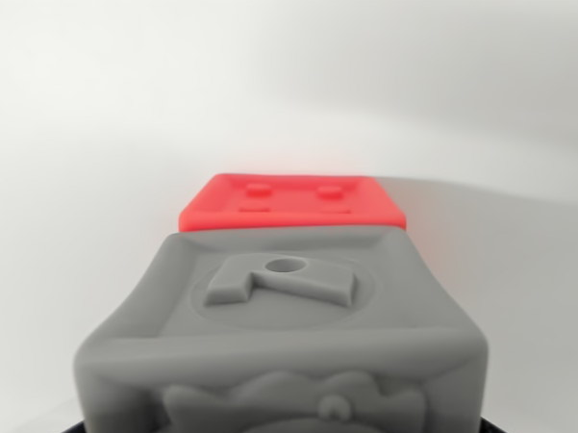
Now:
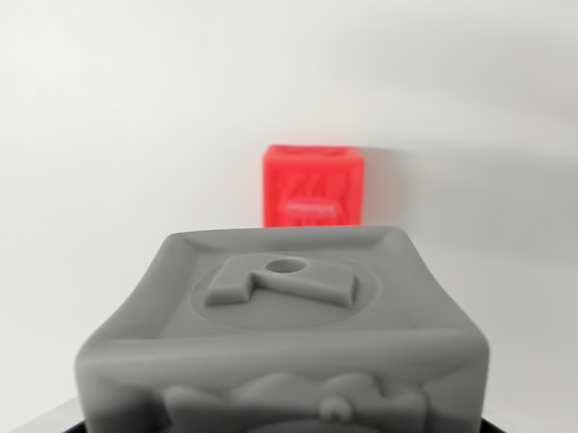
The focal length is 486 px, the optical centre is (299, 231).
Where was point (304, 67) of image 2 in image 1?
[277, 25]
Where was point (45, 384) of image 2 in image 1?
out of view
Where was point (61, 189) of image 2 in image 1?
out of view
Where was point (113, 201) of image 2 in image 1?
out of view
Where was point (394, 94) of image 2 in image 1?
[453, 78]
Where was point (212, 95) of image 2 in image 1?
[99, 81]
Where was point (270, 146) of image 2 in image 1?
[216, 178]
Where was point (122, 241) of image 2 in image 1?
out of view
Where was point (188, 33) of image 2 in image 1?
out of view
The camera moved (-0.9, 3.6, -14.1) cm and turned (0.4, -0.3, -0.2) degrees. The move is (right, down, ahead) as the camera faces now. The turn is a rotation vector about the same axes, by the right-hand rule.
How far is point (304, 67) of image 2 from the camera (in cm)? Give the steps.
Same point in image 1: (277, 25)
Lens distortion: small
Corrected for the turn = (277, 25) rotated by (-0.4, 0.3, 0.2) degrees = (280, 29)
Disparity in y = 29 - 67 = -38 px
Pixels from centre = 29 - 231 = -202 px
Depth = (focal length · move down - pixels from centre · move ahead) / disparity = (486 · 3.6 - (-202) · (-14.1)) / (-38) = (1749.6 - 2848.2) / (-38) = -1098.6 / (-38) = 28.9 cm
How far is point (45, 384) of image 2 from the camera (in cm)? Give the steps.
Same point in image 1: out of view, so can't triangulate
Depth by eye ≈ 35.3 cm
